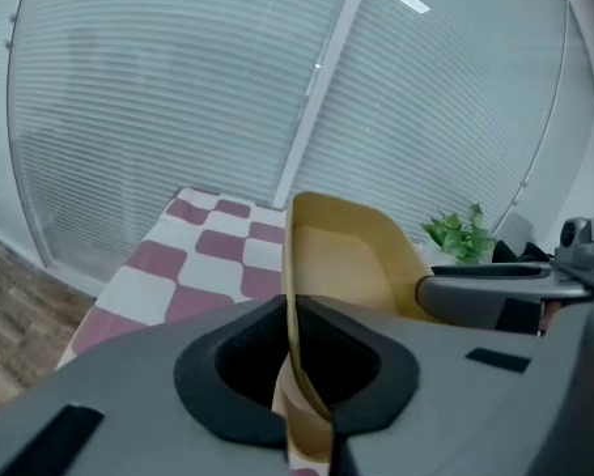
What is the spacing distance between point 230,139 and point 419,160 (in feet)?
1.807

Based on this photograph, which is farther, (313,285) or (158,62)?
(158,62)

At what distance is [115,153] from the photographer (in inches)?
15.16

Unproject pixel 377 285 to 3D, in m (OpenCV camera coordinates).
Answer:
(0.067, 0.042, 0.163)

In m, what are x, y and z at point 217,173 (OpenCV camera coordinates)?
(-0.207, -0.164, 0.470)

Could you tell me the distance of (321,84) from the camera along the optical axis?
0.347 meters

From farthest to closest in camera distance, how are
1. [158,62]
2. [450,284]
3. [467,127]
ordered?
[467,127] → [158,62] → [450,284]

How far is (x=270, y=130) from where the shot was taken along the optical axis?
16.66 inches

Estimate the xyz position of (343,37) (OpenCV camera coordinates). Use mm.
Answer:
(107, -421, 283)

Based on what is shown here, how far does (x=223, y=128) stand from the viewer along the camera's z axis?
40.5cm

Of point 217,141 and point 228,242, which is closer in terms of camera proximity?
point 228,242

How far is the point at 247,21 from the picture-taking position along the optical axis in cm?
25.9

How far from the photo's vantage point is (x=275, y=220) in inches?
18.70

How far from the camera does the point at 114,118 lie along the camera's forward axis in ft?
1.079

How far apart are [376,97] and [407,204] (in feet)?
1.202

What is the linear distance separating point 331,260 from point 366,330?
91mm

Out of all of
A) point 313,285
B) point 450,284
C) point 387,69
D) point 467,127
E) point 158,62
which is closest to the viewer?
point 450,284

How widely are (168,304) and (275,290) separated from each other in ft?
0.510

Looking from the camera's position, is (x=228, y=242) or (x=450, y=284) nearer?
(x=450, y=284)

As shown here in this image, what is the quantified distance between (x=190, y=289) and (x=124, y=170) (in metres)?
0.447

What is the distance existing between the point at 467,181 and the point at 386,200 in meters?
0.360

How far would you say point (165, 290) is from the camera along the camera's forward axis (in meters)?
0.237

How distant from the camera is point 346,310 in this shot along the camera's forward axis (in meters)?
0.092
